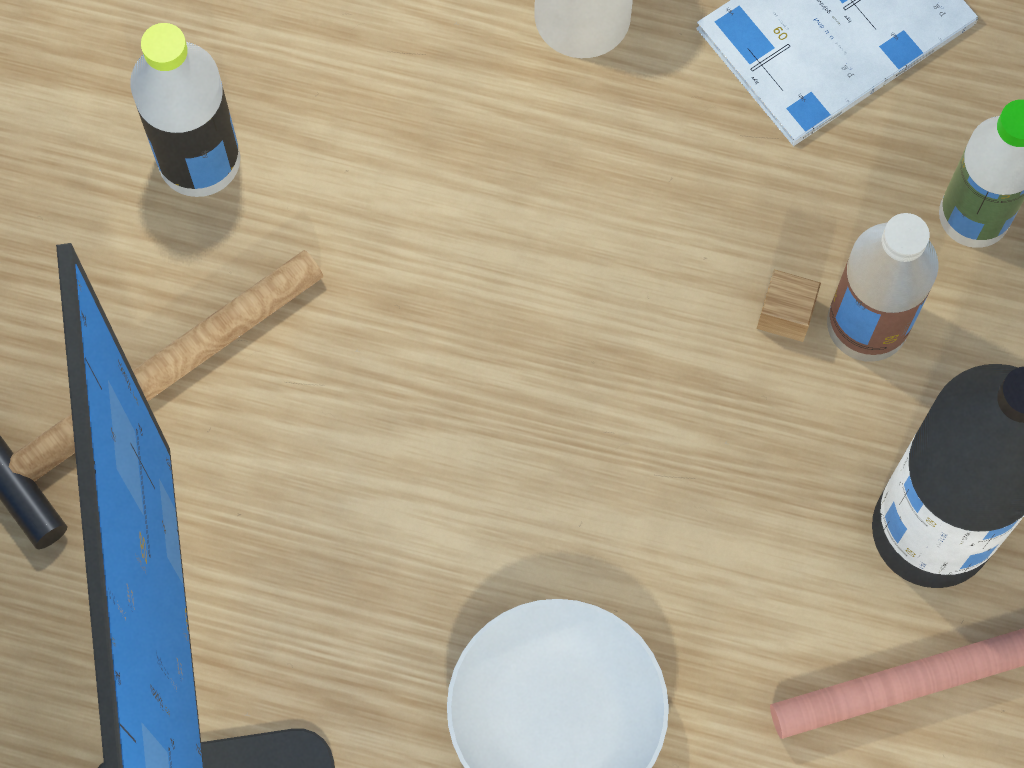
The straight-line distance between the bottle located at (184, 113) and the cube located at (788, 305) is 0.45 meters.
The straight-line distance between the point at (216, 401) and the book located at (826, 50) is 0.54 meters.
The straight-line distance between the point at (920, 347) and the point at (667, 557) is 0.25 meters.
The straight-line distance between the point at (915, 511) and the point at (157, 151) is 0.60 meters.
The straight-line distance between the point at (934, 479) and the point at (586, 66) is 0.49 meters.
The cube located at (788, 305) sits 1.63 meters from the camera.
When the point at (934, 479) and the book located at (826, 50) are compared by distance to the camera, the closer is the point at (934, 479).
